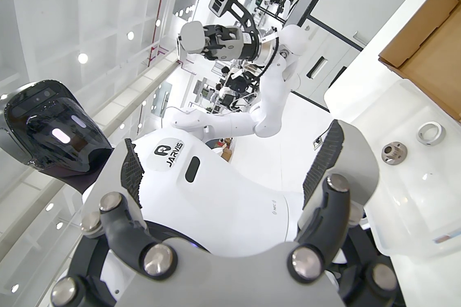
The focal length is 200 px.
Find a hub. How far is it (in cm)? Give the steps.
Pixel: (394, 154)
Edges: (382, 159), (406, 147)
Size in pixels = √((406 − 382)² + (159 − 147)²) = 27 px
Actual size ≈ 5.5 cm
Distance = focal length × actual size / size in pixels = 200 × 5.5 / 27 = 40.7 cm
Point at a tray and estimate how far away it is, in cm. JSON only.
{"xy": [412, 213], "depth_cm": 35.0}
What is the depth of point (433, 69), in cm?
42.2
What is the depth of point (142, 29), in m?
5.158
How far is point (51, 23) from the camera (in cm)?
314.3
